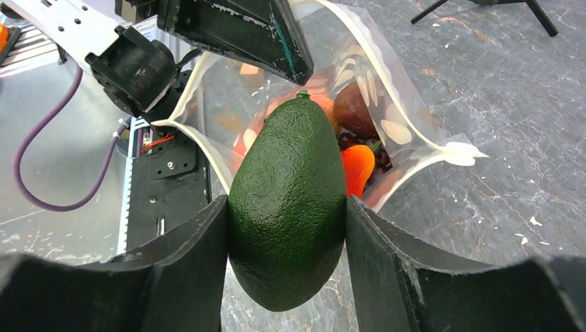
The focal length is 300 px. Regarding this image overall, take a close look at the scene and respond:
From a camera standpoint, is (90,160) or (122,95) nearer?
(122,95)

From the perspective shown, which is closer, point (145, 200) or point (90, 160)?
point (145, 200)

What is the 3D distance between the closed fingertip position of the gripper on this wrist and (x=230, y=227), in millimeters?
33

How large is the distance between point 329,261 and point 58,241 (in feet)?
1.467

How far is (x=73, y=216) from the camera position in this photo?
0.428m

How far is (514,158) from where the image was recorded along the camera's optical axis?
34.2 centimetres

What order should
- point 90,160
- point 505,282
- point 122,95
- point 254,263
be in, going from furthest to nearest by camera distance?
point 90,160 > point 122,95 > point 254,263 > point 505,282

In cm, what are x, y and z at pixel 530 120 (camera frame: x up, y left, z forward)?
(5.6, -29.0, 35.9)

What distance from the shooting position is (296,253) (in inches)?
4.83

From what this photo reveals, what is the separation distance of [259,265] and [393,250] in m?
0.063

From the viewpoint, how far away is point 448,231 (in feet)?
1.054

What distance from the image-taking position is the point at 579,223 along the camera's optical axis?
0.984ft

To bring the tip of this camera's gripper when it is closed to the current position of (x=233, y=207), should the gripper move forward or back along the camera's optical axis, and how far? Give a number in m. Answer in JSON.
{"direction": "back", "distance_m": 0.020}

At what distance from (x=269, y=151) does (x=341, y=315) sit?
24.5cm

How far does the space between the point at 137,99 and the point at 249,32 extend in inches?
9.54

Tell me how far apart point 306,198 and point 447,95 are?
1.173 feet

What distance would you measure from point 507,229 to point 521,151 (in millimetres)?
100

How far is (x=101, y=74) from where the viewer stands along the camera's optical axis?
0.329 meters

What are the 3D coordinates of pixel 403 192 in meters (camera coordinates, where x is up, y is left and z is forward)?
(-0.030, -0.131, 0.350)

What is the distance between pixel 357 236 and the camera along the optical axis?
4.50 inches

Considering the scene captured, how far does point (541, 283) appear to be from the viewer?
0.115 feet

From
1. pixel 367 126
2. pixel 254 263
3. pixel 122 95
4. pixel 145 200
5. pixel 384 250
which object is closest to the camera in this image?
pixel 384 250

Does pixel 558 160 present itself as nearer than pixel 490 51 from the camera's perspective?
Yes

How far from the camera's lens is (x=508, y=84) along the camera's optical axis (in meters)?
0.387

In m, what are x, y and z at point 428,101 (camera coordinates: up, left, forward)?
(0.088, -0.183, 0.399)

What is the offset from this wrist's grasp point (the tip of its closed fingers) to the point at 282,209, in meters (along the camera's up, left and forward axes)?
(0.000, 0.002, -0.029)

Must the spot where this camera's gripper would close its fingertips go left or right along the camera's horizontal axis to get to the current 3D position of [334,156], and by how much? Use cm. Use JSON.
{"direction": "right", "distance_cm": 2.1}
